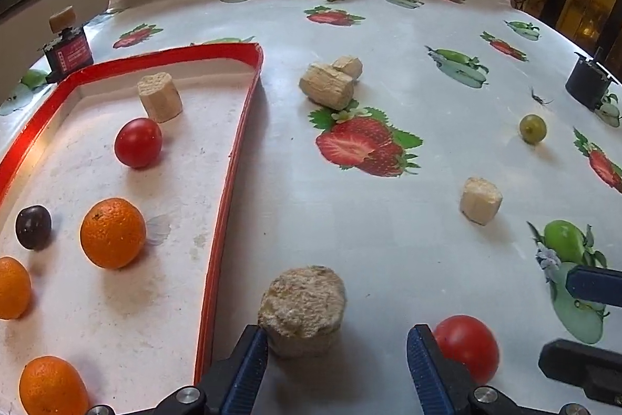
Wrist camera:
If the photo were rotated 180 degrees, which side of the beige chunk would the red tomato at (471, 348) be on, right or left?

Left

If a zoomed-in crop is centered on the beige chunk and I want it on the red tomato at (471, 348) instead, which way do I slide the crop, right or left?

Right

